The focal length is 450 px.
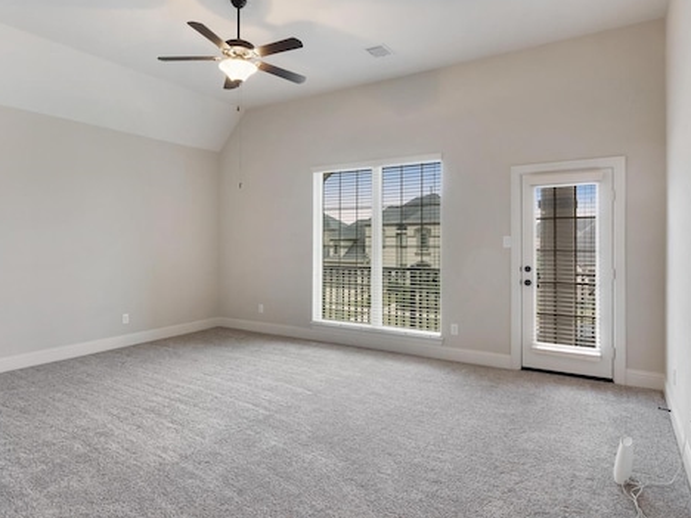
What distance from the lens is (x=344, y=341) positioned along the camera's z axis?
580cm

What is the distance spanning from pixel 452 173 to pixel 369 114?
132 centimetres

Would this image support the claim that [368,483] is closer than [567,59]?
Yes

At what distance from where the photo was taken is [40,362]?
482 centimetres

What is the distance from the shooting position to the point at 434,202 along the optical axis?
524cm

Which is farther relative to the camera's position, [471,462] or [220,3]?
[220,3]

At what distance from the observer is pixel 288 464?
2.73m

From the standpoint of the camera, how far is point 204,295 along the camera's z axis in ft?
22.1

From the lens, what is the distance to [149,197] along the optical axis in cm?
592

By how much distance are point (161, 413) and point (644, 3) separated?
5.05 metres

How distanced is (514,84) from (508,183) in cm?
101

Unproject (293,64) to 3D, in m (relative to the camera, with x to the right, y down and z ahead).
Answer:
(-0.58, -2.14, 4.83)

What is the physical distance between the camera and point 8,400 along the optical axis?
371 cm

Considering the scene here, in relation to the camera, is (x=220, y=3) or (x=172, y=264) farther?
(x=172, y=264)

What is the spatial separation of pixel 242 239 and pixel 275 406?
351cm

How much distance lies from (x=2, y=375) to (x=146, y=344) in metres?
1.59

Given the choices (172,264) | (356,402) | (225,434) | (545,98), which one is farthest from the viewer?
(172,264)

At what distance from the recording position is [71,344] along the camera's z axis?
512 cm

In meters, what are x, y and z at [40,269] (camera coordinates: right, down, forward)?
(-3.34, 0.11, 4.83)

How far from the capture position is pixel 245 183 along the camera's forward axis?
21.8ft

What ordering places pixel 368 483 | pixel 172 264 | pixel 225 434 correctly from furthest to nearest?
pixel 172 264 → pixel 225 434 → pixel 368 483

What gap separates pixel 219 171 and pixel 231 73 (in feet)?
11.9

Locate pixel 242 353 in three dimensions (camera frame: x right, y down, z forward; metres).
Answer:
(-1.22, 1.11, 5.33)
